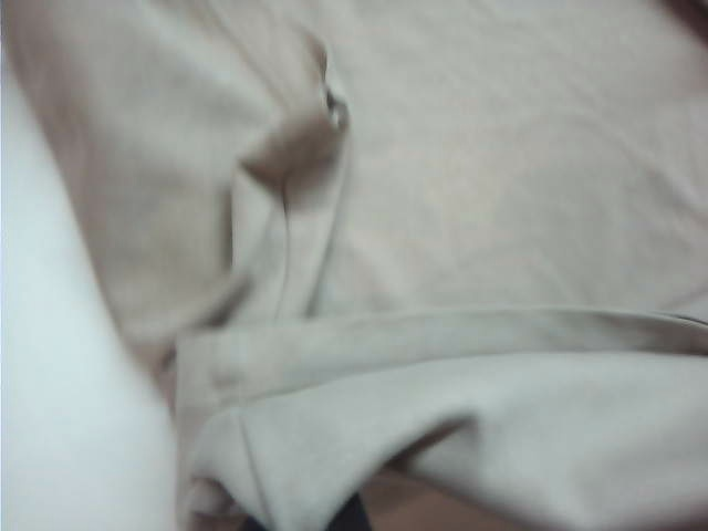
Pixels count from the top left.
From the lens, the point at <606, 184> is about 25.8 cm away.
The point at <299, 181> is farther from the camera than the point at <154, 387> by 3.3 cm.
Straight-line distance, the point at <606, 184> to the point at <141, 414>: 24.0 cm.
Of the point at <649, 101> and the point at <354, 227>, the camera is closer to the point at <354, 227>.
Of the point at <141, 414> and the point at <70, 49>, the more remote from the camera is the point at <70, 49>.
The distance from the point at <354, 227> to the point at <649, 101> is 18.3 cm.
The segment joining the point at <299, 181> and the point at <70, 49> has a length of 12.4 cm.
